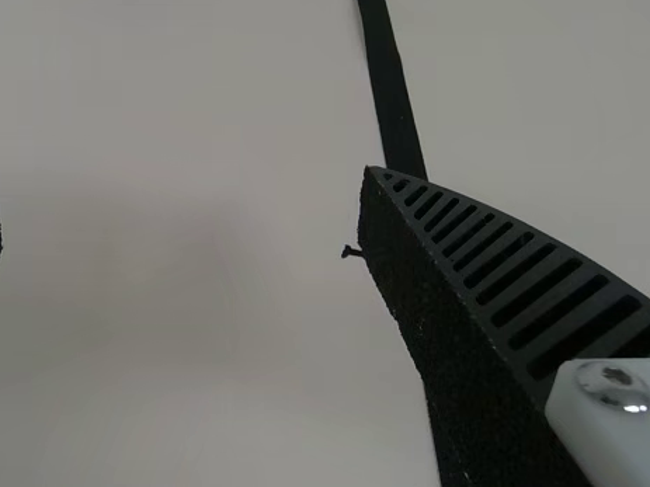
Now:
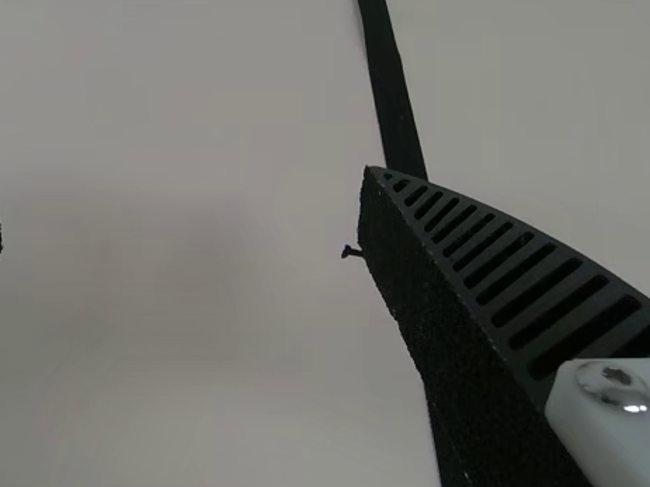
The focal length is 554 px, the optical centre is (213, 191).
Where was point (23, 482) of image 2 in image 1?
[23, 482]
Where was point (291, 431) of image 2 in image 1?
[291, 432]
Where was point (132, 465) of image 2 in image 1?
[133, 465]
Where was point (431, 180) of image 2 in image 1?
[431, 180]
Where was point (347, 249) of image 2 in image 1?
[347, 249]
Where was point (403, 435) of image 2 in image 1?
[403, 436]
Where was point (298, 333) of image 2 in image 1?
[298, 333]
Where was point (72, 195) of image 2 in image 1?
[72, 196]
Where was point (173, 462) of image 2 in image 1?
[173, 462]
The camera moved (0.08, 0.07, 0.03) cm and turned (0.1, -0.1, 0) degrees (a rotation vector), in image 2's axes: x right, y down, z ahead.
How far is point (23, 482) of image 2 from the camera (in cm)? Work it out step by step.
Same point in image 1: (23, 482)
Lens distortion: small
Without the rotation = (23, 482) rotated by (-0.1, 0.1, 0) degrees = (24, 483)
Shift in x = 24 - 23 = 1 px, too small to triangulate
Depth by eye ≈ 23.8 cm
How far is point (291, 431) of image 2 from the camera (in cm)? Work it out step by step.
Same point in image 1: (291, 432)
Lens distortion: small
Without the rotation = (291, 432) rotated by (-0.1, 0.1, 0) degrees = (292, 433)
Shift in y = 433 - 431 = 2 px, too small to triangulate
Depth by eye ≈ 25.1 cm
